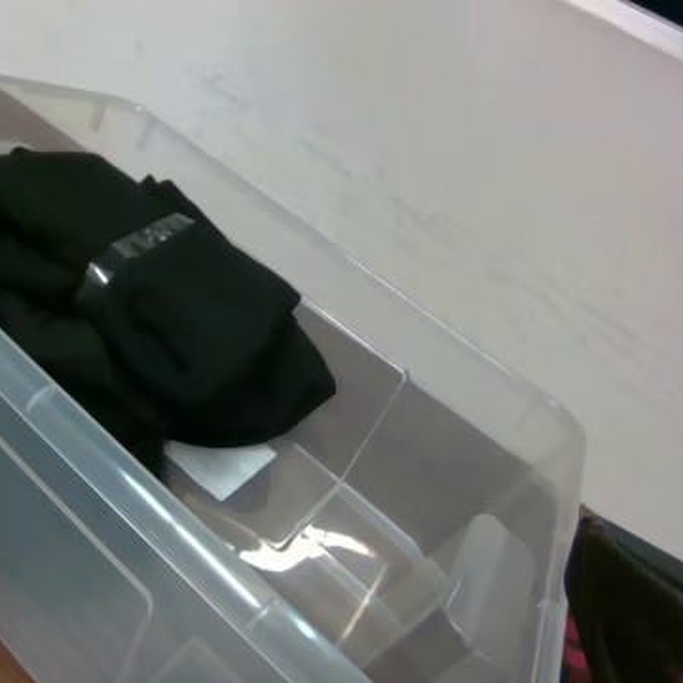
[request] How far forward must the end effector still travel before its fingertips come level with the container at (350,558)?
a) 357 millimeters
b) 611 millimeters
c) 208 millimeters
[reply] c
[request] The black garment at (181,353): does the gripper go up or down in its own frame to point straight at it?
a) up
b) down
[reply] b
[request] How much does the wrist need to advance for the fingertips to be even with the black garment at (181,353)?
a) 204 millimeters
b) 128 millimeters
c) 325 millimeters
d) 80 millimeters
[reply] a
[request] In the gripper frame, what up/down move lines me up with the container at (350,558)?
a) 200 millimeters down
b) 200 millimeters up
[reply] a
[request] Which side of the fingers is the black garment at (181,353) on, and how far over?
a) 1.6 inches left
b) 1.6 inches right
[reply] a
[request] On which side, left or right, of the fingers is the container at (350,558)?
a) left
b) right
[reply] b
